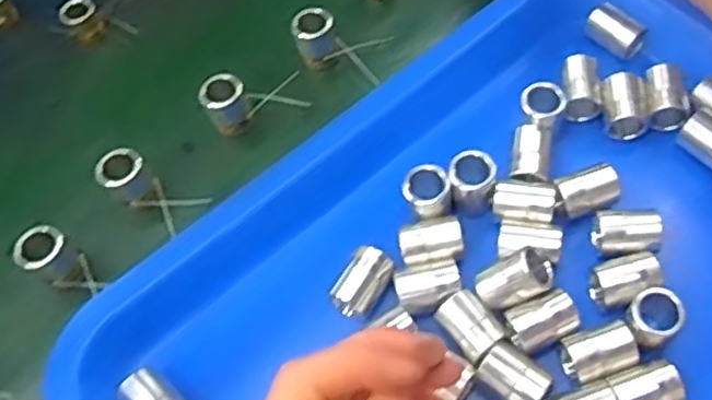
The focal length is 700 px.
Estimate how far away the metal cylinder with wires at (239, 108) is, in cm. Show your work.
Endpoints: (217, 73), (310, 107)
Actual size ≈ 5.7 cm
Size in the image = √((310 − 217)² + (107 − 73)²) = 99 px
Distance from the camera = focal length × actual size ÷ size in the image = 700 × 5.7 ÷ 99 = 40.3 cm
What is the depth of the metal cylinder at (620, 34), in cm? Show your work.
Endpoints: (588, 14), (639, 49)
Actual size ≈ 3.6 cm
Size in the image = √((639 − 588)² + (49 − 14)²) = 62 px
Distance from the camera = focal length × actual size ÷ size in the image = 700 × 3.6 ÷ 62 = 40.6 cm
